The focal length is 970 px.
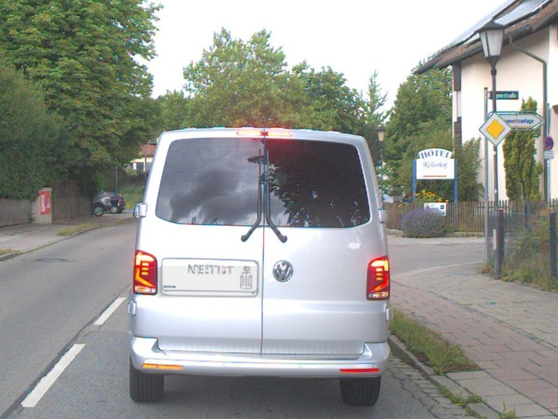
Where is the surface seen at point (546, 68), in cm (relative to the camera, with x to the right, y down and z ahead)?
(952, -478, 3523)

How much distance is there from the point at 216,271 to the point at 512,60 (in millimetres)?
34390

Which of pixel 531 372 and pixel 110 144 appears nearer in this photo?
pixel 531 372

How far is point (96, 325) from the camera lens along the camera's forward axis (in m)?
11.3

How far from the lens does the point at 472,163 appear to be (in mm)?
40707

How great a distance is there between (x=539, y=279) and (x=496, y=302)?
2.52 m

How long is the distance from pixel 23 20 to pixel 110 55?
4.32m

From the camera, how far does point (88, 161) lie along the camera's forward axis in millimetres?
45329

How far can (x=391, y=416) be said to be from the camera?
21.2ft

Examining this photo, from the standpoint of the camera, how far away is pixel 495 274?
1703 centimetres

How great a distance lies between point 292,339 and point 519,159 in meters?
30.3

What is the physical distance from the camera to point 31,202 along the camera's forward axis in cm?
4200

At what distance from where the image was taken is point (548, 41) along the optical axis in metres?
35.2

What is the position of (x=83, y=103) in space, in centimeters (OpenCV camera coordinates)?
(-906, -467, 4446)

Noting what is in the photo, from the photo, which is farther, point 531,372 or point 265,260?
point 531,372

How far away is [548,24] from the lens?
35.4m

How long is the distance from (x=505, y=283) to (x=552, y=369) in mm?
7310

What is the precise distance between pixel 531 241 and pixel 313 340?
11.3 m

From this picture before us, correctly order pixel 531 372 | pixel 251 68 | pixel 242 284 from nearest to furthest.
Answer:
pixel 242 284
pixel 531 372
pixel 251 68

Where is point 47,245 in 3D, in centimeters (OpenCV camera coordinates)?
(-672, 100, 2784)

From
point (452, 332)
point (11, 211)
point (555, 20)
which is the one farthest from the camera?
point (11, 211)

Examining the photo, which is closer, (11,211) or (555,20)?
(555,20)

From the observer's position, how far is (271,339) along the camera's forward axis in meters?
6.41
